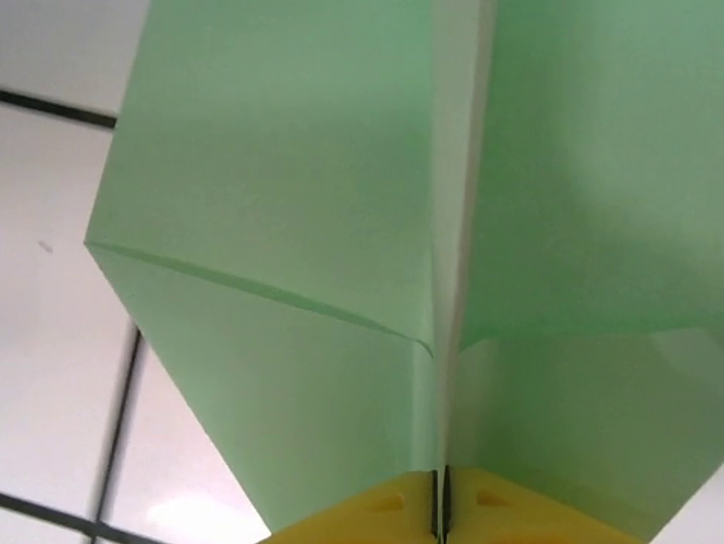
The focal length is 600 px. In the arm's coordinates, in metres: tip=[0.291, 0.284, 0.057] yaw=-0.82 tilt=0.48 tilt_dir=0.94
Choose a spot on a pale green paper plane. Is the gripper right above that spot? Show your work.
Pale green paper plane: pixel (459, 202)
Spot straight below the gripper: (448, 474)
Gap right in the picture ~ 0.002 m
Gap up in the picture ~ 0.052 m
Picture right, in the arm's axes = (cos(yaw), sin(yaw)) = (cos(-0.82), sin(-0.82)) = (0.682, -0.731)
Picture up, in the arm's axes = (-sin(yaw), cos(yaw)) = (0.731, 0.682)
Move = gap right * picture right + gap up * picture up = 0.002 * (0.682, -0.731) + 0.052 * (0.731, 0.682) = (0.039, 0.034) m
New position = tip + move = (0.291, 0.284) + (0.039, 0.034) = (0.330, 0.318) m
Length of the move = sqrt(0.039**2 + 0.034**2) = 0.052 m
Lined up (within 0.02 m)? 0.052 >= 0.02, so no
